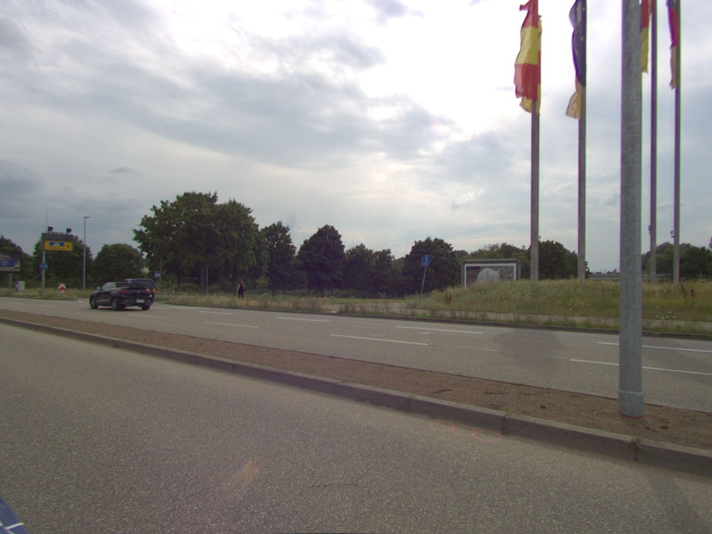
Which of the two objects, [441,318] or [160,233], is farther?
[160,233]

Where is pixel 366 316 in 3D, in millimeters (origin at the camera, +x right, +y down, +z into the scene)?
(443, 2190, 20409)

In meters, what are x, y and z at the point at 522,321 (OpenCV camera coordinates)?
(5.93, 1.90, 16.33)

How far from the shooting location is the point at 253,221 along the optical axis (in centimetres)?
5560

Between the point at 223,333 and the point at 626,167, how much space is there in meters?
10.8

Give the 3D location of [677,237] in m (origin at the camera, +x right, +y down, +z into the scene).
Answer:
(19.11, -1.70, 27.62)

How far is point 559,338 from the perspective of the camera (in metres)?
12.8

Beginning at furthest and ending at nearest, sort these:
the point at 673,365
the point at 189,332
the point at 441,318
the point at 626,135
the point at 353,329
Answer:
the point at 441,318 → the point at 353,329 → the point at 189,332 → the point at 673,365 → the point at 626,135

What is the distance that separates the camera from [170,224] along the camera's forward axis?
50.4m

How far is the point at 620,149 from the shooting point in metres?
4.25

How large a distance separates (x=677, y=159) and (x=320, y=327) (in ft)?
82.8

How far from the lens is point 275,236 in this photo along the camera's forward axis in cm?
7160

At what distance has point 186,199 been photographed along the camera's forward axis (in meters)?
53.8

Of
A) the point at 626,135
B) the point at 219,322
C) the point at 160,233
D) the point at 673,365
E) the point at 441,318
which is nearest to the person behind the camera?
the point at 626,135

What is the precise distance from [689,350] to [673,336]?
3318 millimetres

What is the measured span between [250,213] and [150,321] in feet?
131

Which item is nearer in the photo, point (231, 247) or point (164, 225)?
point (164, 225)

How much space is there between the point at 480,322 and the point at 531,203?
593 inches

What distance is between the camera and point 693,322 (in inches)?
642

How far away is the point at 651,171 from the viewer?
25.4m

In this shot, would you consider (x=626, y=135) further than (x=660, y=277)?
No

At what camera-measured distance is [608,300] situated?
2022 centimetres

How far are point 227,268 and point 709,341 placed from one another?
5436 centimetres
